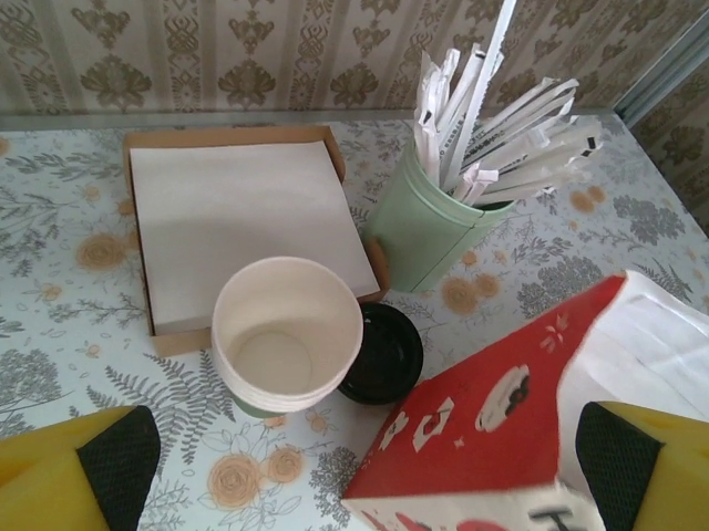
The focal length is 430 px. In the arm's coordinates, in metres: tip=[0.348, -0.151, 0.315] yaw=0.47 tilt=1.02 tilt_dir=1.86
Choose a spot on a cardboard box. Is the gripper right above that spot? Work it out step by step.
Cardboard box: pixel (191, 340)
Going straight down, the gripper lands at: (257, 497)
Offset right in the picture ~ -0.068 m
Offset up in the picture ~ 0.111 m
Picture right, in the arm's axes = (cos(yaw), sin(yaw)) = (cos(0.47), sin(0.47)) = (0.892, 0.453)
Picture up, in the arm's axes = (-sin(yaw), cos(yaw)) = (-0.453, 0.892)
Move = offset right * picture right + offset up * picture up = -0.068 * (0.892, 0.453) + 0.111 * (-0.453, 0.892) = (-0.111, 0.068) m
New position = tip + move = (0.348, -0.151) + (-0.111, 0.068) = (0.237, -0.083) m
Length of the move = sqrt((-0.111)**2 + 0.068**2) = 0.130 m
Lined up (within 0.02 m)? 0.130 >= 0.02, so no
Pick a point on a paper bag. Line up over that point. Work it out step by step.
Paper bag: pixel (473, 454)
Going straight down, the gripper lands at: (257, 497)
Offset right in the picture ~ 0.083 m
Offset up in the picture ~ 0.009 m
Picture right, in the arm's axes = (cos(yaw), sin(yaw)) = (cos(0.47), sin(0.47)) = (0.892, 0.453)
Picture up, in the arm's axes = (-sin(yaw), cos(yaw)) = (-0.453, 0.892)
Move = offset right * picture right + offset up * picture up = 0.083 * (0.892, 0.453) + 0.009 * (-0.453, 0.892) = (0.070, 0.046) m
New position = tip + move = (0.348, -0.151) + (0.070, 0.046) = (0.418, -0.105) m
Length of the move = sqrt(0.070**2 + 0.046**2) = 0.084 m
Lined up already (within 0.02 m)? 0.084 >= 0.02, so no
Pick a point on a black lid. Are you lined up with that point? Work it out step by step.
Black lid: pixel (384, 371)
Going straight down, the gripper lands at: (257, 497)
Offset right in the picture ~ 0.104 m
Offset up in the picture ~ 0.104 m
Picture right, in the arm's axes = (cos(yaw), sin(yaw)) = (cos(0.47), sin(0.47)) = (0.892, 0.453)
Picture up, in the arm's axes = (-sin(yaw), cos(yaw)) = (-0.453, 0.892)
Move = offset right * picture right + offset up * picture up = 0.104 * (0.892, 0.453) + 0.104 * (-0.453, 0.892) = (0.046, 0.140) m
New position = tip + move = (0.348, -0.151) + (0.046, 0.140) = (0.394, -0.011) m
Length of the move = sqrt(0.046**2 + 0.140**2) = 0.147 m
Lined up (within 0.02 m)? 0.147 >= 0.02, so no
